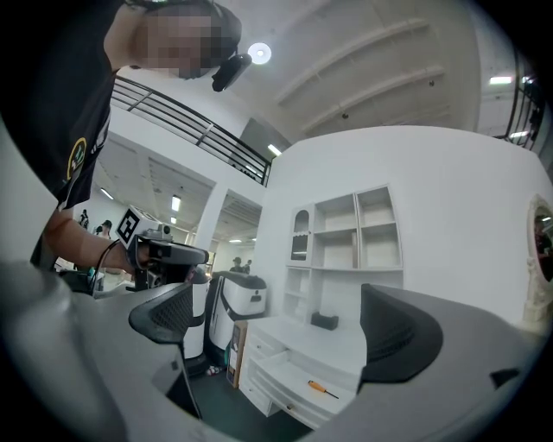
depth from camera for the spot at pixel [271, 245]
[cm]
Around 186.4 cm
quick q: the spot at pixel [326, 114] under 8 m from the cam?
Yes
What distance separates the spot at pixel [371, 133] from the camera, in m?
Around 1.331 m
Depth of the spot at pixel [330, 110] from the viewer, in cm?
Around 336.9 cm
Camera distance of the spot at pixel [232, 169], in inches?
Around 80.9 in
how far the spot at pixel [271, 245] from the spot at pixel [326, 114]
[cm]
Around 462.0 cm
